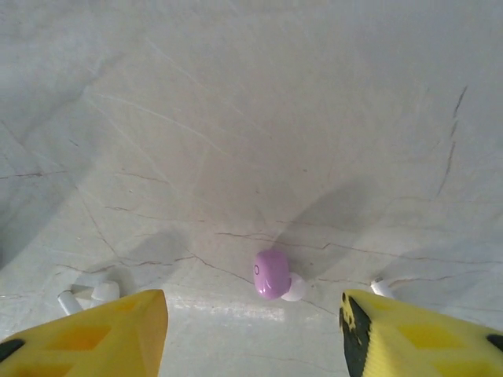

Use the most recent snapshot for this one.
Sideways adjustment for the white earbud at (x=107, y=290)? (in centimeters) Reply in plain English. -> The TCP must translate sideways to align with the white earbud at (x=107, y=290), by 6.6 centimetres to the left.
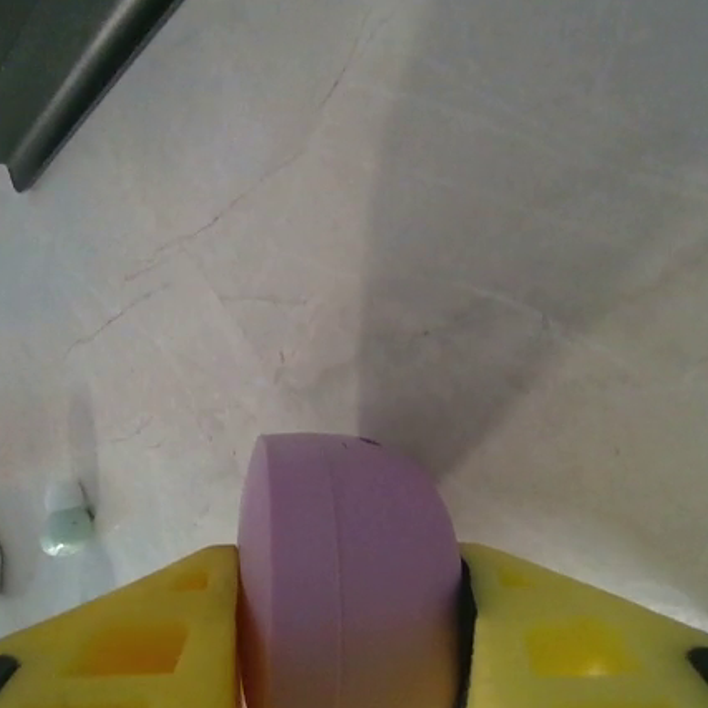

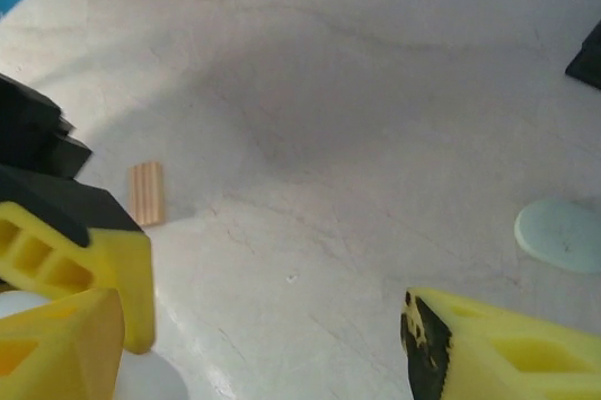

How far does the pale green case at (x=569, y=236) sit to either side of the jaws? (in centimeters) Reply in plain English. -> The arm's lateral step to align the jaws with the pale green case at (x=569, y=236) is 20.2 centimetres to the right.
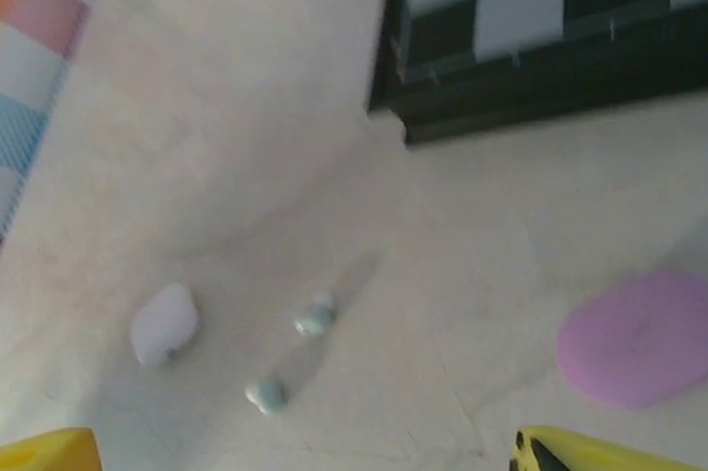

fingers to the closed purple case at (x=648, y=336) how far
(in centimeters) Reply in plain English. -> The distance separating the closed purple case at (x=648, y=336) from the fingertips is 16.4 centimetres.
